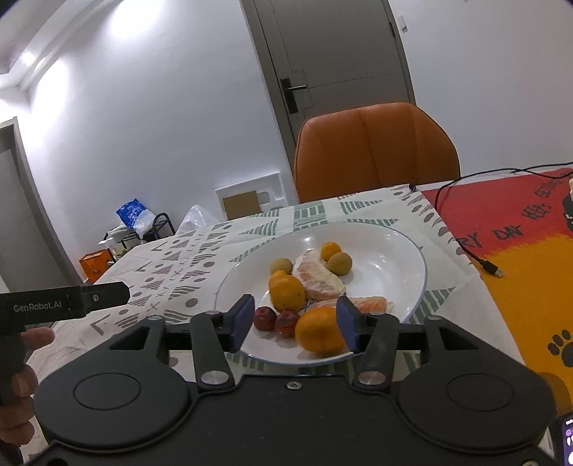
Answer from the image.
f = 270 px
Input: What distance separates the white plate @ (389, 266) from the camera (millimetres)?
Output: 261 millimetres
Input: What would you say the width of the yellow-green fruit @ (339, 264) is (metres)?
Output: 0.025 metres
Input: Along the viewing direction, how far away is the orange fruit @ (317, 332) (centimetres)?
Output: 18.8 centimetres
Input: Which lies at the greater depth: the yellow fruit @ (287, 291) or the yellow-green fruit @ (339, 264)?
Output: The yellow-green fruit
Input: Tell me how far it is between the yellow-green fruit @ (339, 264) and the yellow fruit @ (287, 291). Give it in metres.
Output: 0.071 metres
